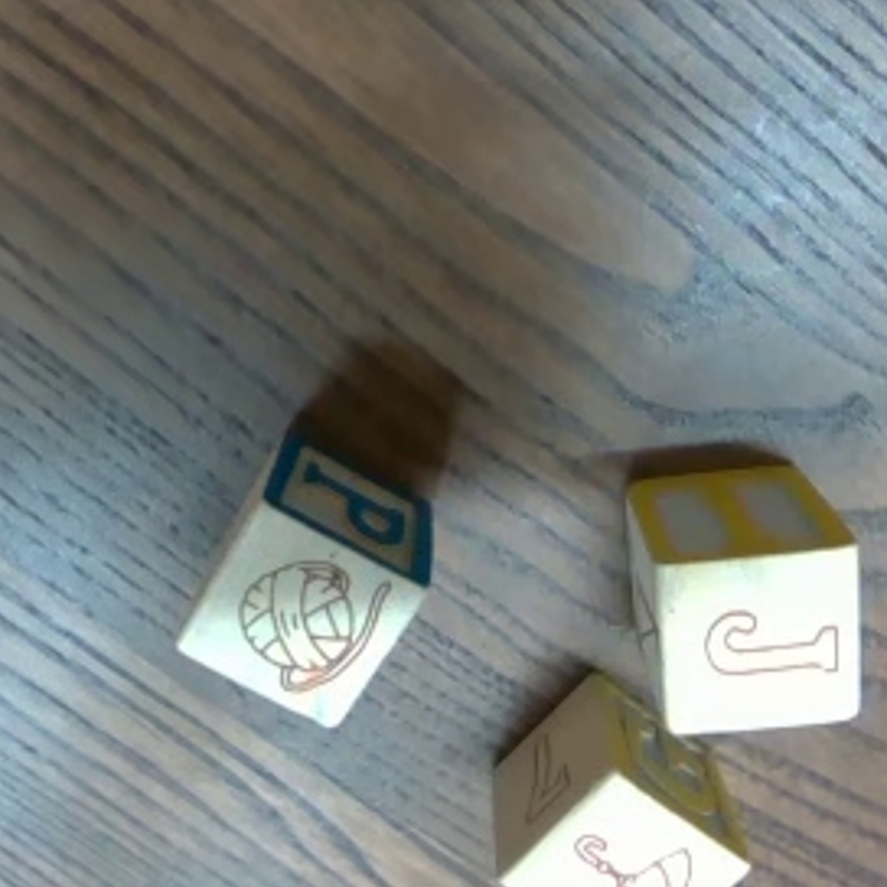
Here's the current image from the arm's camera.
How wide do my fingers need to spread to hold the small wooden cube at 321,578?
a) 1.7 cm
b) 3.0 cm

b) 3.0 cm

